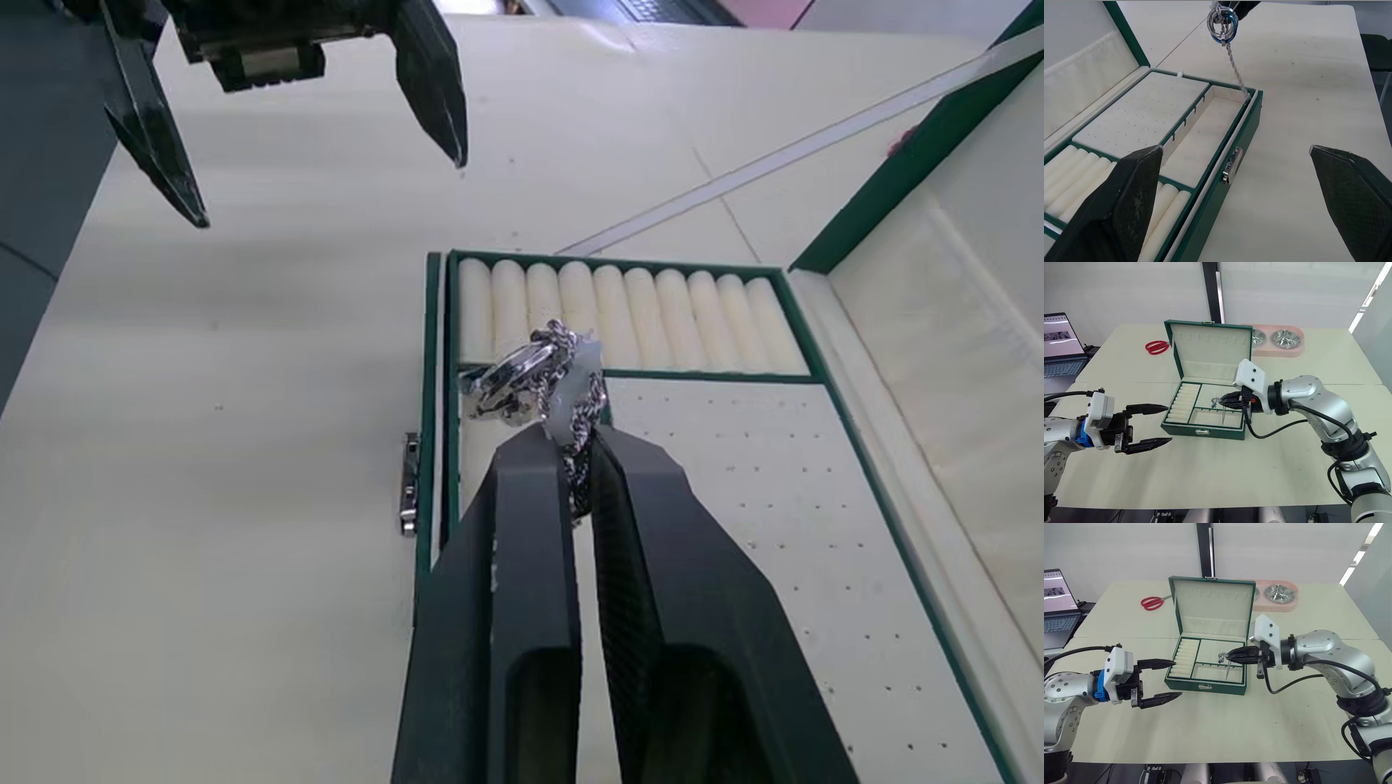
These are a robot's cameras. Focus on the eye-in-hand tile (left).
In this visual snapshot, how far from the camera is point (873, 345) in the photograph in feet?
0.893

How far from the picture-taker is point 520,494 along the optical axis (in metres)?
0.074

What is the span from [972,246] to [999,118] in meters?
0.047

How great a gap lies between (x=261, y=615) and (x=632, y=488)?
0.667 ft

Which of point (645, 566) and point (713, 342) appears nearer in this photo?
point (645, 566)

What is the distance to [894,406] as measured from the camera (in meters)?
0.255

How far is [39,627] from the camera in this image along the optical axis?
0.733 ft

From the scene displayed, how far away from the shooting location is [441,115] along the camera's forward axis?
0.210 metres

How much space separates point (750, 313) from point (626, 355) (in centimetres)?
6.5

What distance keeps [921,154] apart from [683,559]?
26.9 cm

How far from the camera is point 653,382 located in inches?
9.61

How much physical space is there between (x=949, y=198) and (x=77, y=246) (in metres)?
0.416

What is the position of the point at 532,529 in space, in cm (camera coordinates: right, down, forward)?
(0.1, 1.5, 6.9)

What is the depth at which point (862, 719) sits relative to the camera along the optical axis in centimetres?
17.6

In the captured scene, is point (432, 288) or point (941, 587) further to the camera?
point (432, 288)

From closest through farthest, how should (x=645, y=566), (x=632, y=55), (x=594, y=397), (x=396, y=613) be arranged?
(x=645, y=566)
(x=594, y=397)
(x=396, y=613)
(x=632, y=55)

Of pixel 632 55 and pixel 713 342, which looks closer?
pixel 713 342

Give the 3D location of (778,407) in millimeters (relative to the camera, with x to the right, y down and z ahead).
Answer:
(99, 6, 243)

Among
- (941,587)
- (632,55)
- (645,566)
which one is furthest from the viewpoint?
(632,55)

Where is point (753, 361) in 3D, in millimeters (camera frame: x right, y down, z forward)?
(94, -12, 258)

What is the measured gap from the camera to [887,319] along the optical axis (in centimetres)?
26.9

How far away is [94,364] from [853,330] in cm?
34.5

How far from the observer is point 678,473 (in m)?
0.079
